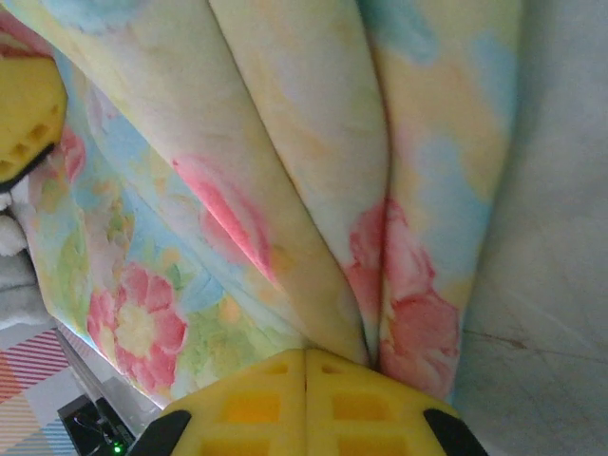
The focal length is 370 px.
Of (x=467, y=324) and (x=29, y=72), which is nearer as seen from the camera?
(x=467, y=324)

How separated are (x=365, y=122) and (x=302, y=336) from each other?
0.05 meters

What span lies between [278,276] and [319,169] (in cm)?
2.5

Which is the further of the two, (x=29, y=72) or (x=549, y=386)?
(x=29, y=72)

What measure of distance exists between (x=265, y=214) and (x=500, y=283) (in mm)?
45

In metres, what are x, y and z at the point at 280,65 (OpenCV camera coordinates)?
(-0.003, -0.028, 0.063)

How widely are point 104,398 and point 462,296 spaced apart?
571 mm

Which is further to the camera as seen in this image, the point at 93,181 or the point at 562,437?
the point at 93,181

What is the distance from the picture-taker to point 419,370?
7.5 cm

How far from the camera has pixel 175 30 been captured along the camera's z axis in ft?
0.22

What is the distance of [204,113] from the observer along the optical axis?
0.07m

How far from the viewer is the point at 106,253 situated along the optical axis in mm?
151

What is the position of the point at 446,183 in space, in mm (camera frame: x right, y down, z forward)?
(25, -8, 62)

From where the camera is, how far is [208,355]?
11.8 cm

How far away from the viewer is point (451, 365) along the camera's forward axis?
0.07 m

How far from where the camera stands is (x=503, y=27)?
50mm

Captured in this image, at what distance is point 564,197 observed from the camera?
0.176 ft
